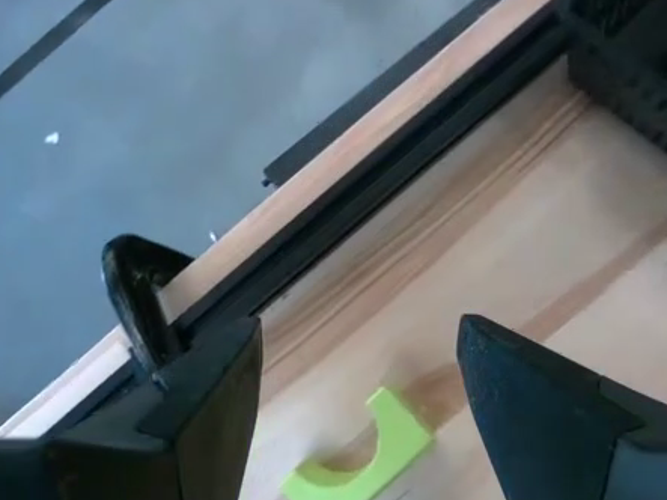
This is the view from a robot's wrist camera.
Query: State the distance between the gripper fingertips and the lime green block at 327,493. Measure in mm.
Result: 114
